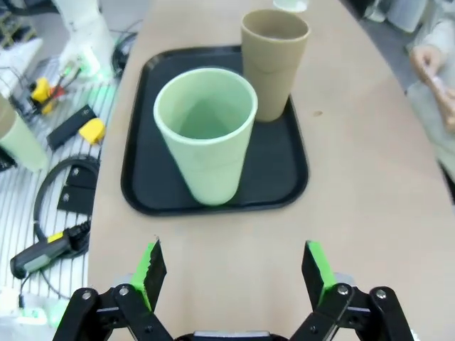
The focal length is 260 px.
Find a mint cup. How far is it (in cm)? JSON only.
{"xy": [204, 110], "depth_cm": 26.9}
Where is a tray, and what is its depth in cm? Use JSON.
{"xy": [274, 180], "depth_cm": 35.4}
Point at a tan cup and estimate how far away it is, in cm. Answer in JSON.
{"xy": [274, 56], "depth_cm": 27.5}
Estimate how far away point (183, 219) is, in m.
0.330
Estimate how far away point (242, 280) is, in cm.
29.5
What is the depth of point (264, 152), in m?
0.375
